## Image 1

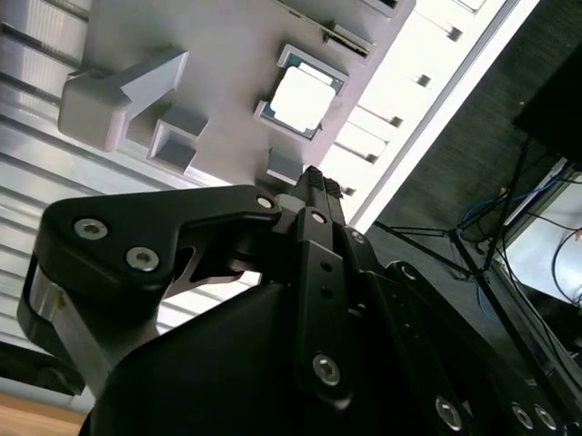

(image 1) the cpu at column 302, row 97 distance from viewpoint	0.288 metres
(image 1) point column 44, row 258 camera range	0.071 metres
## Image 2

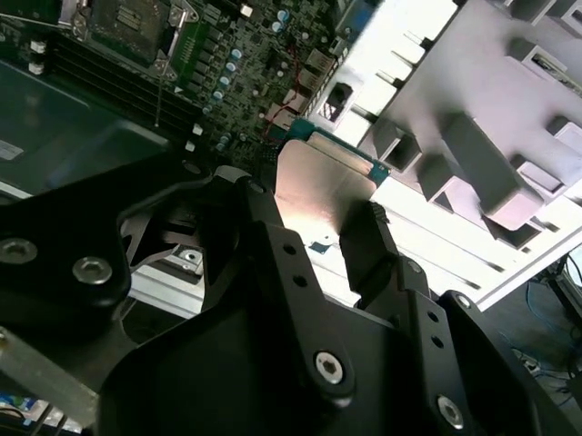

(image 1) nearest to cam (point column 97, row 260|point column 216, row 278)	Point column 97, row 260
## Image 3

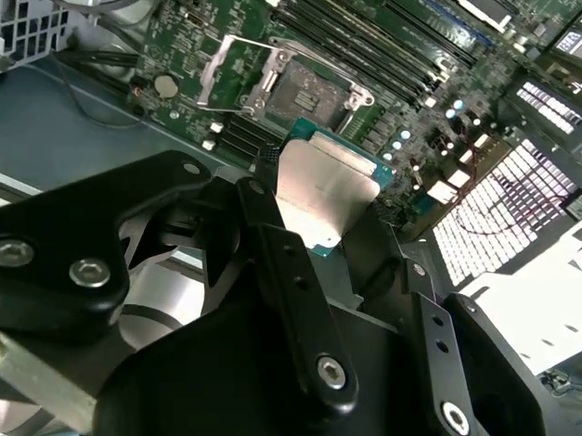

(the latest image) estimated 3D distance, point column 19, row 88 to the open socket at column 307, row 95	0.232 metres
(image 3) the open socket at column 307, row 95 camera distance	0.321 metres
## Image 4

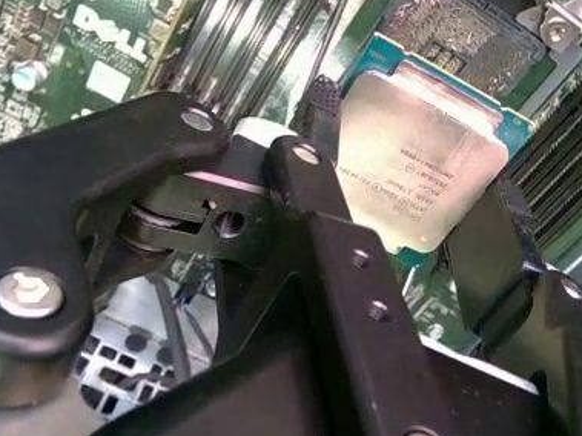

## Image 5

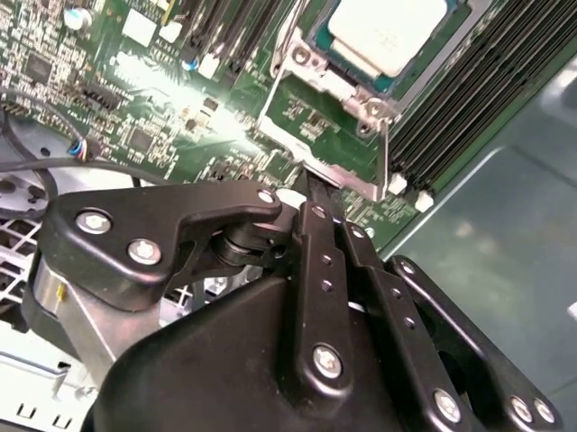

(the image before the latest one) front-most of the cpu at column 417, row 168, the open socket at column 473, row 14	The cpu
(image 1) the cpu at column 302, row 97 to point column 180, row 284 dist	0.226 metres
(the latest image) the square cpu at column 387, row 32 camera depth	0.164 metres
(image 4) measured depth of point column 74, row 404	0.068 metres
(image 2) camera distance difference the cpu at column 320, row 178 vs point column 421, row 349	0.066 metres
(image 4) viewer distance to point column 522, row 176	0.220 metres
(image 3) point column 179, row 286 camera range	0.427 metres
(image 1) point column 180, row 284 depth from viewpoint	0.097 metres
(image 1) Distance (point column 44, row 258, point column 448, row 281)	1.643 metres
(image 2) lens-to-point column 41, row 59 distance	0.310 metres
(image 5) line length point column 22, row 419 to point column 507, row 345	0.246 metres
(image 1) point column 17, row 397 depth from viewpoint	0.809 metres
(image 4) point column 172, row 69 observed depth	0.213 metres
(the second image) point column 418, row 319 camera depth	0.088 metres
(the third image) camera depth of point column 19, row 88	0.289 metres
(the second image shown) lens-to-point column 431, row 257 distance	0.460 metres
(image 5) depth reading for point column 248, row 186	0.118 metres
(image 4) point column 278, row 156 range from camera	0.108 metres
